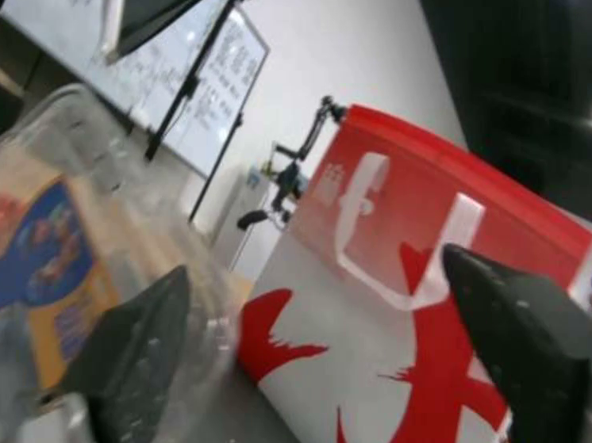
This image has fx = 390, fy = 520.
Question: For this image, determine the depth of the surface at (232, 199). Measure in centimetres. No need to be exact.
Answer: around 322 centimetres

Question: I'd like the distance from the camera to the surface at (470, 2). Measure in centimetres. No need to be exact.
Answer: around 429 centimetres

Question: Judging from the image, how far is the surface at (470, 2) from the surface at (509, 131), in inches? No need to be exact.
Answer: around 59 inches

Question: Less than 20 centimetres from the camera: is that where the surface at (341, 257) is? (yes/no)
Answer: no

